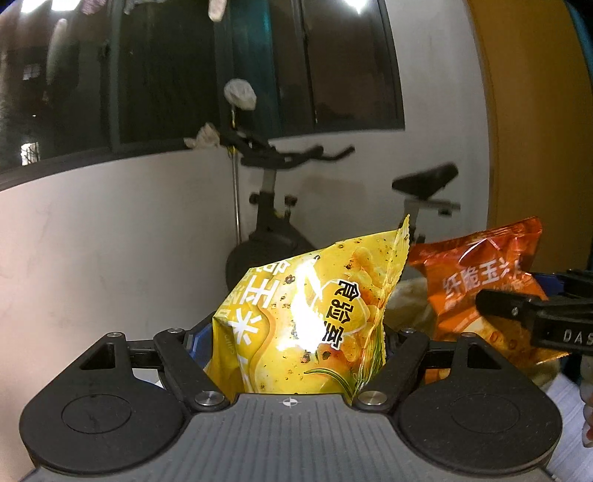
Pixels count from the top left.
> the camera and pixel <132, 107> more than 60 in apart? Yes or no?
no
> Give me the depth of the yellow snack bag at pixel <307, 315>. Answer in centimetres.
11.6 cm
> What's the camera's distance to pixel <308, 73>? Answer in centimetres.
123.1 cm
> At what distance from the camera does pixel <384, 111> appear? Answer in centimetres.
106.3 cm
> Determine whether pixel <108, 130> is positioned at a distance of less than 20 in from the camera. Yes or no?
no
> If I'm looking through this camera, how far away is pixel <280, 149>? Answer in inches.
52.4 in
